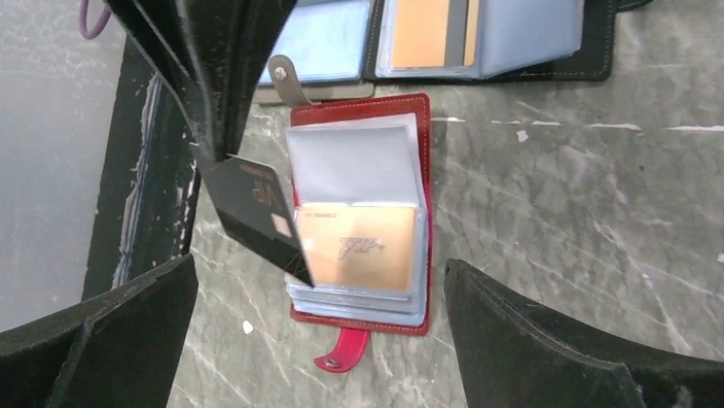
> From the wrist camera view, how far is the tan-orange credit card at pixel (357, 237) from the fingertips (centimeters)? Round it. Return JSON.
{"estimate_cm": 15}
